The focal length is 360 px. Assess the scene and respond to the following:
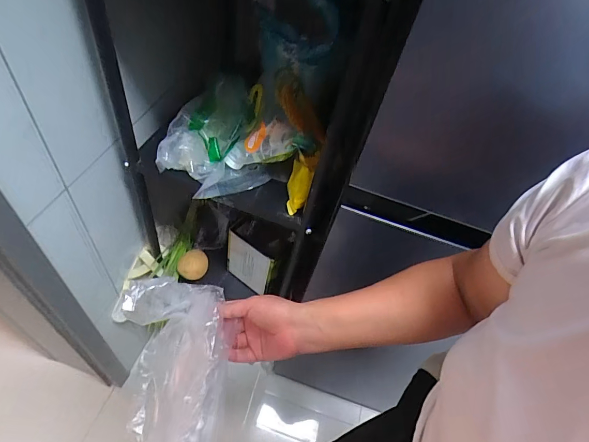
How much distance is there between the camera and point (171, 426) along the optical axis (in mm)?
332

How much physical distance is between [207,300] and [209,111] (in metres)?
0.48

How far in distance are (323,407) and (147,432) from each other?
39.03 inches

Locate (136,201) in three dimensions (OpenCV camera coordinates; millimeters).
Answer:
(-372, -46, 845)

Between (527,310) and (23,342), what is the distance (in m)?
1.37

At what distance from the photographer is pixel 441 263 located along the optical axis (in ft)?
1.40

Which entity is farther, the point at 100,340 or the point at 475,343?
the point at 100,340

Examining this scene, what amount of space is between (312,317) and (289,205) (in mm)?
307

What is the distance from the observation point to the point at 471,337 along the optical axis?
1.005 ft

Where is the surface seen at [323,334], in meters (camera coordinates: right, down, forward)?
(0.034, 0.131, 0.413)

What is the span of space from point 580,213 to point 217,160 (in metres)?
0.54

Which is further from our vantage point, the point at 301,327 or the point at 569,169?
the point at 301,327

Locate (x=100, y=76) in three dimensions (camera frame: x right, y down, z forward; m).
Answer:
(-0.316, -0.235, 0.587)

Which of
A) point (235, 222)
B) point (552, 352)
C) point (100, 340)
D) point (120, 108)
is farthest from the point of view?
point (235, 222)

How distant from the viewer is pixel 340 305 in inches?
16.83

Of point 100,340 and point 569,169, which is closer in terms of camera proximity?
point 569,169

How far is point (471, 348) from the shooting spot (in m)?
0.29

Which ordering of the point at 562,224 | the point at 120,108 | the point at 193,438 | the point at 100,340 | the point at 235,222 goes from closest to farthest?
the point at 562,224, the point at 193,438, the point at 120,108, the point at 100,340, the point at 235,222

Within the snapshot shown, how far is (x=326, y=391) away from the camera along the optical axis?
46.82 inches

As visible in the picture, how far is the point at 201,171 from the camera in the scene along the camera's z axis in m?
0.66

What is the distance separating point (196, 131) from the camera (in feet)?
2.25

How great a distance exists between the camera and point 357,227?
26.89 inches

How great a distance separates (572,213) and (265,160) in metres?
0.49
